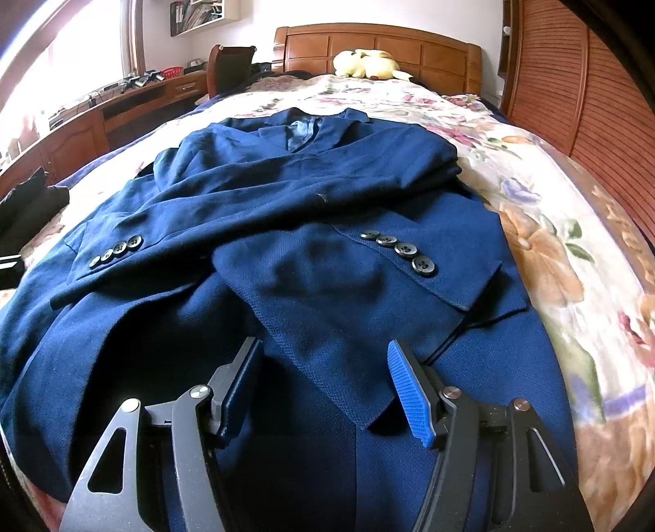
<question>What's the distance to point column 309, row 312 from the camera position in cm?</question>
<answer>Maybe 11.9 cm.</answer>
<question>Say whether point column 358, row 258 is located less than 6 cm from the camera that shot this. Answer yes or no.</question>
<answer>no</answer>
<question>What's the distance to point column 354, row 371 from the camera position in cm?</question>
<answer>Its depth is about 10.2 cm.</answer>
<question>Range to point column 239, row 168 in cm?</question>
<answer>It's roughly 22.1 cm from the lens.</answer>
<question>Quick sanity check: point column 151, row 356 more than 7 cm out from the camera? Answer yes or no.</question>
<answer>yes</answer>
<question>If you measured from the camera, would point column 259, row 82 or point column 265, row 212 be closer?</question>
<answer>That would be point column 265, row 212.</answer>
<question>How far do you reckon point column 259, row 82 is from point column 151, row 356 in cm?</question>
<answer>Straight line: 159.8 cm.</answer>
